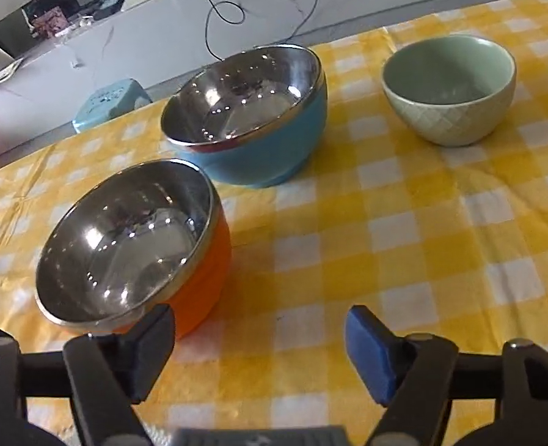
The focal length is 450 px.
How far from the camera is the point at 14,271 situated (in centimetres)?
38.5

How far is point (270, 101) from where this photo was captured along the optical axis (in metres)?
0.342

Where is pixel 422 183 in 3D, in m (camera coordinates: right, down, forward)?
(0.097, -0.025, 0.289)

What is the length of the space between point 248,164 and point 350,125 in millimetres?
105

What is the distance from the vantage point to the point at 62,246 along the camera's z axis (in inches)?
10.75

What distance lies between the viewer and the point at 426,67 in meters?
0.312

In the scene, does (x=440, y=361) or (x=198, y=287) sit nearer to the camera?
(x=440, y=361)

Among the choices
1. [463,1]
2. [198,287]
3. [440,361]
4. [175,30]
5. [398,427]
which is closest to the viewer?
[398,427]

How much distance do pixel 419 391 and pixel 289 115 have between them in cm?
22.5

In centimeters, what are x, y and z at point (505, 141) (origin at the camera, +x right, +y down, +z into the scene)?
(16.1, -5.5, 28.6)

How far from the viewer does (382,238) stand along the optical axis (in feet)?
0.892

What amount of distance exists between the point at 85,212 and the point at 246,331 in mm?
131

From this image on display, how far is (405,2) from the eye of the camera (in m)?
1.307

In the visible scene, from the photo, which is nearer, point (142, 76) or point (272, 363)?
point (272, 363)

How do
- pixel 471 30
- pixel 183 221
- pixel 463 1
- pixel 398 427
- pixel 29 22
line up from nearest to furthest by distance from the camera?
pixel 398 427, pixel 183 221, pixel 471 30, pixel 463 1, pixel 29 22

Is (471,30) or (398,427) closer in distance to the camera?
(398,427)

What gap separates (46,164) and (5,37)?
61.74 inches

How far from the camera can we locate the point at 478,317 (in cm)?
21.5

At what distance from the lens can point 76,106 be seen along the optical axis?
1565 mm

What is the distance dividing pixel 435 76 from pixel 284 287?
0.620 feet

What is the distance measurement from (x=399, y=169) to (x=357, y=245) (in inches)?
2.69

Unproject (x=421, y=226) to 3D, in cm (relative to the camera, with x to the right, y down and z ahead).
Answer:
(8.9, 0.2, 26.7)

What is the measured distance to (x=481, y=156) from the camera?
285 mm
